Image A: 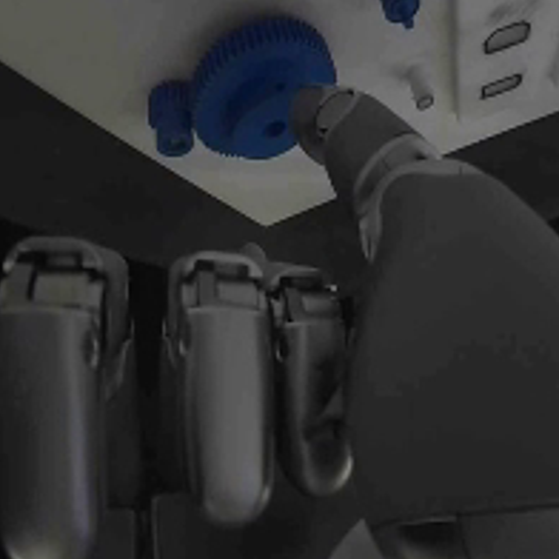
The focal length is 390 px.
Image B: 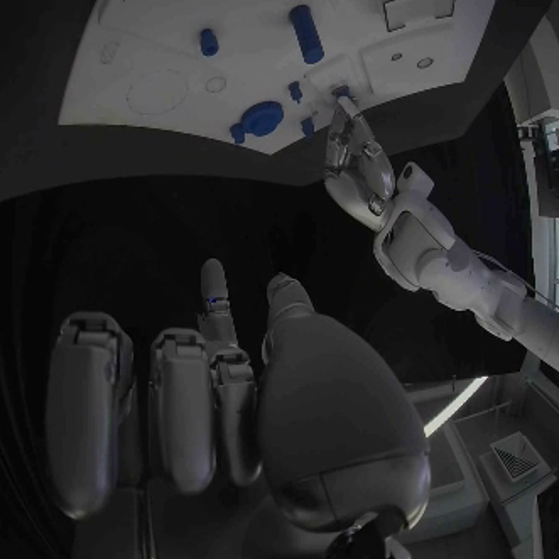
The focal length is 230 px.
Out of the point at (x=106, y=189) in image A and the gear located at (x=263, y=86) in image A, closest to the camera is the gear located at (x=263, y=86) in image A.
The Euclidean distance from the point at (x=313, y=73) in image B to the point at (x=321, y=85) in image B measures 1in.
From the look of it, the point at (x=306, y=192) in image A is 10in from the camera.
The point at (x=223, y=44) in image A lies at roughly 5in from the camera.
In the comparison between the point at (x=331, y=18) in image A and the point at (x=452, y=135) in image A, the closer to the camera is the point at (x=331, y=18) in image A.
